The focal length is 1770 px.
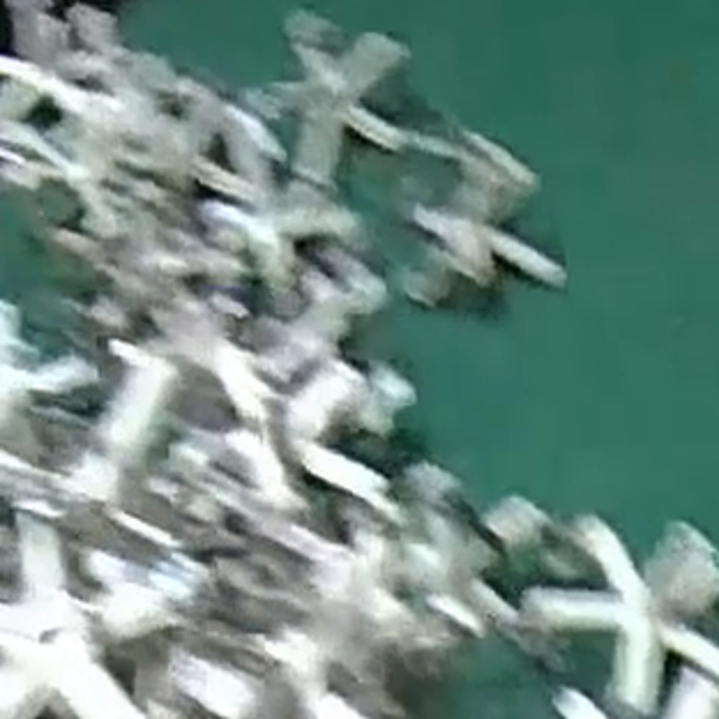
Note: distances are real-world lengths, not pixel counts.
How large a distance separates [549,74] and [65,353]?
733 millimetres

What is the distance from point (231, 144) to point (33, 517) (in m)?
0.501

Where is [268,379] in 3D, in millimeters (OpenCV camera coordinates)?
(-52, 11, 1009)

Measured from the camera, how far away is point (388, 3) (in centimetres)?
157.7

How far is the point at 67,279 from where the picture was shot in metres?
1.075

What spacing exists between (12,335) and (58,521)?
16.50 inches

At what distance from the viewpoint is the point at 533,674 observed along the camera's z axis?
96.0cm

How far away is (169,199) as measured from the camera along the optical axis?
1125mm

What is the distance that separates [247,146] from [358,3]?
0.516 metres

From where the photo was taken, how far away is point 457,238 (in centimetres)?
108.3

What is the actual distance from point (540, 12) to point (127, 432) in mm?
980

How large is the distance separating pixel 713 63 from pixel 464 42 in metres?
0.231

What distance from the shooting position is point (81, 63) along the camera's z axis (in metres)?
1.182

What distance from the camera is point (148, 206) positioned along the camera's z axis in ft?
3.537

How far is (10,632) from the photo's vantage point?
0.610 metres

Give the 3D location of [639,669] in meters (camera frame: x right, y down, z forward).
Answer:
(0.141, 0.156, 0.896)

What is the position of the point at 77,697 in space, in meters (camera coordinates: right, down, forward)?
(-0.098, 0.117, 0.605)

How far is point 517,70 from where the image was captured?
63.43 inches
